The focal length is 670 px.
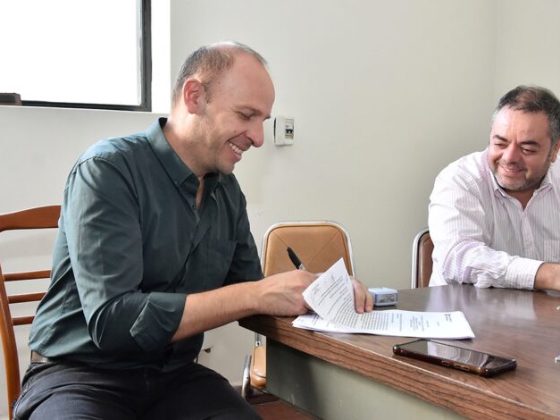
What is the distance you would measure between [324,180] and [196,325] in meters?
2.00

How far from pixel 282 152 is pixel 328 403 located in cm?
195

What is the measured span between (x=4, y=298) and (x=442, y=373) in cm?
121

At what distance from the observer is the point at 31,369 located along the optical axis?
1487 mm

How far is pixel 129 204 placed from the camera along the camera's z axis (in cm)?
147

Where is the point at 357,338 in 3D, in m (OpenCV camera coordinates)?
(0.14, 0.23, 1.22)

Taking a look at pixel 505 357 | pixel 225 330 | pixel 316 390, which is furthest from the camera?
pixel 225 330

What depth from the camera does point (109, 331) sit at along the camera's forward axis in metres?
1.34

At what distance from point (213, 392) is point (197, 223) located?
40 cm

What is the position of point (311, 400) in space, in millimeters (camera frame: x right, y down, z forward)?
(63, 384, 1346)

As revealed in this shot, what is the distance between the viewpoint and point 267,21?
3038 mm

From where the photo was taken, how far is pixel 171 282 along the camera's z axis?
5.19ft

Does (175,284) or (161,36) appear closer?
(175,284)

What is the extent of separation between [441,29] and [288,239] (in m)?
1.86

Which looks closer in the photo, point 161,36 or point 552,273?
point 552,273

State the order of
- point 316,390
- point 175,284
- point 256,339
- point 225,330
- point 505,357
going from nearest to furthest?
1. point 505,357
2. point 316,390
3. point 175,284
4. point 256,339
5. point 225,330

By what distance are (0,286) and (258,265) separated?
0.66 m

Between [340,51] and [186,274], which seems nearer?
[186,274]

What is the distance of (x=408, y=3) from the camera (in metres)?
3.56

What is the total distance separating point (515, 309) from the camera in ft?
5.03

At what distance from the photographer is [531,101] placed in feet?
7.10

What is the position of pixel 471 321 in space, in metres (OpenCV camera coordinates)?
(0.40, 0.23, 1.38)

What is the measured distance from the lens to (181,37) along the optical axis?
9.29 ft
